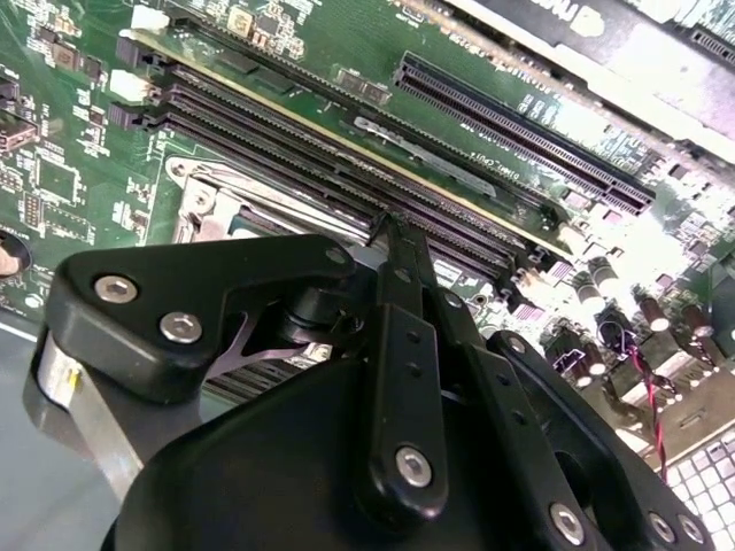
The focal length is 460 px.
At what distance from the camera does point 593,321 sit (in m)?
0.183

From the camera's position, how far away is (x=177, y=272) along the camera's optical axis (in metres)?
0.083

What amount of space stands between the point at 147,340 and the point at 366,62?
0.361ft

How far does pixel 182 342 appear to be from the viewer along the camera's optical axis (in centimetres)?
7.1

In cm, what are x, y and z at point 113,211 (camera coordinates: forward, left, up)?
(18.5, 10.4, 2.5)

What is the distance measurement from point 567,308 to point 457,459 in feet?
0.402

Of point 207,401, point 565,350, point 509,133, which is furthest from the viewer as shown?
point 207,401

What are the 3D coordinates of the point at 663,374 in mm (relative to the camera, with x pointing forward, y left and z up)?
(173, -114, -40)

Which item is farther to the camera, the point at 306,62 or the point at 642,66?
the point at 306,62

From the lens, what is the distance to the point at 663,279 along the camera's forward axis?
6.63 inches

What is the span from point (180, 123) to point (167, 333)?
0.108 meters

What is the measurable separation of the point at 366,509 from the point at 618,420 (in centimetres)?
15.5

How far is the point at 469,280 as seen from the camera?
18.1cm

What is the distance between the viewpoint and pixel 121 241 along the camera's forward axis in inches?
7.62

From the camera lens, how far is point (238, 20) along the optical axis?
0.137m

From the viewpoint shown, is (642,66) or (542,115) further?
(542,115)

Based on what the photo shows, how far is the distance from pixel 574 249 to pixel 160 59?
0.139 meters

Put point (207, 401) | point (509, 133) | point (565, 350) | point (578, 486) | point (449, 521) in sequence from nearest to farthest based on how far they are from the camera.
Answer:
point (449, 521) < point (578, 486) < point (509, 133) < point (565, 350) < point (207, 401)

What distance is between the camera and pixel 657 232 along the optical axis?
0.160 m

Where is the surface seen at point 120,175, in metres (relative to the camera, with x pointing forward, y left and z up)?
(0.175, 0.095, 0.038)

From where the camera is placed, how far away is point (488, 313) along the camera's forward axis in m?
0.188

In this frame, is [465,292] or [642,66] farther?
[465,292]

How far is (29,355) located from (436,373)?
22.1 centimetres
